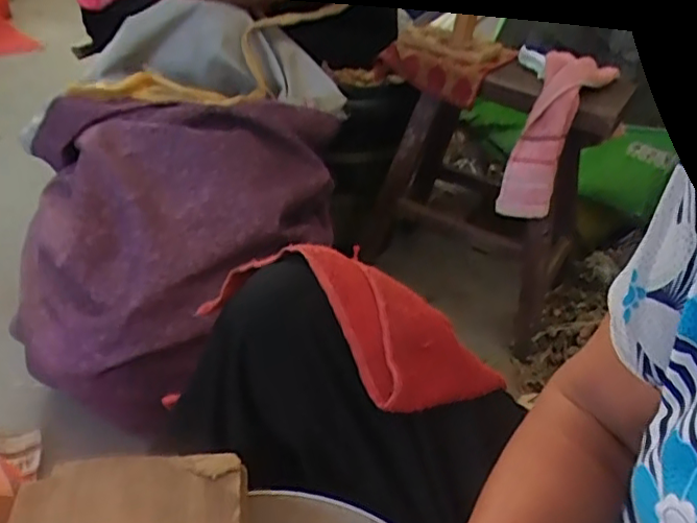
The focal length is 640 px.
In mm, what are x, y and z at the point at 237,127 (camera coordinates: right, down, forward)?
(-139, -167, 800)

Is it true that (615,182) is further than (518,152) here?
Yes

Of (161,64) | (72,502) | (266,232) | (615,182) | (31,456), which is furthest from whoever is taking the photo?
(615,182)

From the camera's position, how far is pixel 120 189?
2.210 feet

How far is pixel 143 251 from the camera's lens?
2.186ft

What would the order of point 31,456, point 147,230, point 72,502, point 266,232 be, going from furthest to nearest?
1. point 31,456
2. point 266,232
3. point 147,230
4. point 72,502

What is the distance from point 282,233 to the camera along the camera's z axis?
2.514 feet

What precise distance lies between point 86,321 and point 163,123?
24.5 cm

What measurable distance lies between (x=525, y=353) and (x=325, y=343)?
2.143ft

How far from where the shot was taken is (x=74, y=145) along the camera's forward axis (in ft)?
2.545

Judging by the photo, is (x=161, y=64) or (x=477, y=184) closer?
(x=161, y=64)

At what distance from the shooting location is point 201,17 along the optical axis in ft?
3.286

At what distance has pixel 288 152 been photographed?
0.811 meters

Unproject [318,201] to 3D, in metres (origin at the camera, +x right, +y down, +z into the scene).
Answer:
(-0.040, -0.079, 0.851)

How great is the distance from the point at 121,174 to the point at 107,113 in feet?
0.375

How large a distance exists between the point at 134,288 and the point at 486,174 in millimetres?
795

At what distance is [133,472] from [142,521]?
38mm

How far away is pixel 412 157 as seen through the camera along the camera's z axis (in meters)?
1.063

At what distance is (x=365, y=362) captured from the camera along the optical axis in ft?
1.458

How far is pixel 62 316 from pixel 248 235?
0.725ft

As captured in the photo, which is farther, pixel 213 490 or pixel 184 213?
pixel 184 213

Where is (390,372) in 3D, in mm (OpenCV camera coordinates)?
(29, 76, 442)

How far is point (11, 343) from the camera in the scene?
1021 millimetres
